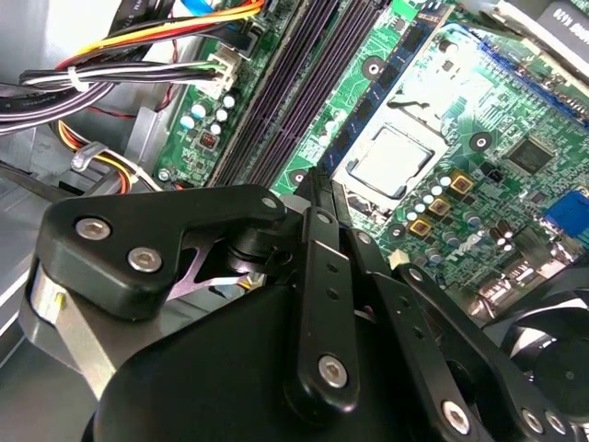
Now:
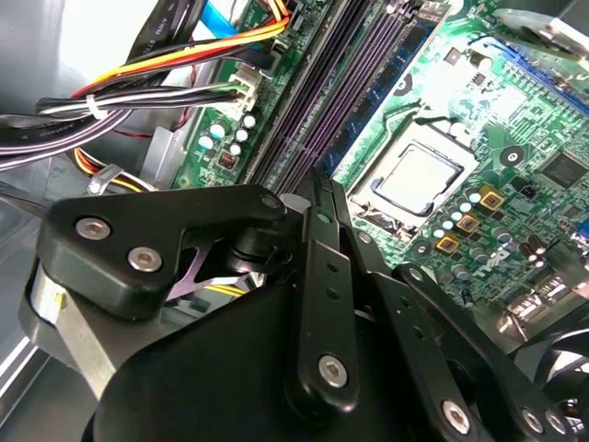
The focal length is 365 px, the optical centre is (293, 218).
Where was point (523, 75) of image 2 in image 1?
[489, 62]
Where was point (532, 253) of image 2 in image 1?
[501, 237]
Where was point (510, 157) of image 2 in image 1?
[479, 143]
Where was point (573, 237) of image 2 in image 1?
[540, 222]
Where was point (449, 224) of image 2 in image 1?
[421, 207]
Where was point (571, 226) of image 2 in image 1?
[538, 211]
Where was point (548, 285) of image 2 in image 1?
[517, 270]
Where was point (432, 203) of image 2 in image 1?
[405, 187]
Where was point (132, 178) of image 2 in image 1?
[117, 156]
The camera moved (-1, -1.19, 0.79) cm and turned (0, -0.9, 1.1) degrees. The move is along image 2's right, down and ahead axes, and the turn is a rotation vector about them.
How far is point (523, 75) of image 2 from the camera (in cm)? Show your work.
Same point in image 1: (489, 62)
Lens distortion: small
With the camera's turn undone = (489, 62) rotated by (0, 0.9, -1.1) degrees = (493, 57)
Parallax in x = 493 - 523 = -30 px
Pixels from centre = 493 - 293 = 200 px
Depth = (focal length * move right - pixels from centre * move ahead) / parallax = (365 * (-1) - 200 * 0.79) / (-30) = (-365 - 158) / (-30) = -523 / (-30) = 17.4 cm
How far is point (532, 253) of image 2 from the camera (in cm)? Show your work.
Same point in image 1: (501, 237)
Lens distortion: small
With the camera's turn undone = (501, 237) rotated by (0, 0.9, -1.1) degrees = (509, 233)
Parallax in x = 509 - 532 = -23 px
Pixels from centre = 509 - 293 = 216 px
Depth = (focal length * move right - pixels from centre * move ahead) / parallax = (365 * (-1) - 216 * 0.79) / (-23) = (-365 - 170.64) / (-23) = -535.64 / (-23) = 23.3 cm
